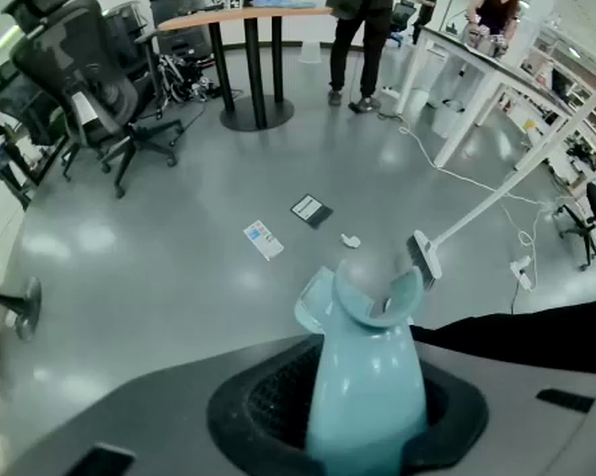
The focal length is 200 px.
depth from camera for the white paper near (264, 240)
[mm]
approximately 1002 mm

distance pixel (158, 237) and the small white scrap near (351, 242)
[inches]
approximately 41 in

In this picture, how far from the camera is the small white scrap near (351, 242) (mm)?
approximately 954 mm

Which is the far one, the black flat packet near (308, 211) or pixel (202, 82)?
pixel (202, 82)

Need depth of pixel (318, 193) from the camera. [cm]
approximately 110 cm

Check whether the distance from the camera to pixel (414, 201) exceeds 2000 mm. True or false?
false

